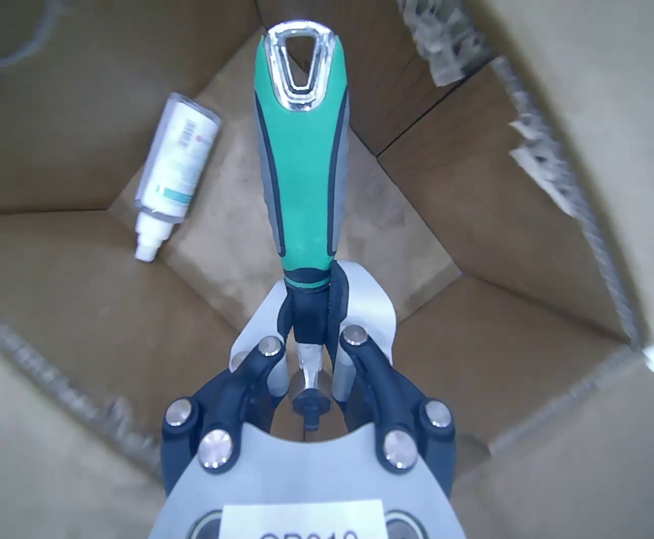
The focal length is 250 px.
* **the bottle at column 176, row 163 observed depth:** 198 mm
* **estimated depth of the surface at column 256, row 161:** 223 mm
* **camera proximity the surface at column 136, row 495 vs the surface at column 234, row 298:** The surface at column 136, row 495
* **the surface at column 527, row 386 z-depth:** 135 mm
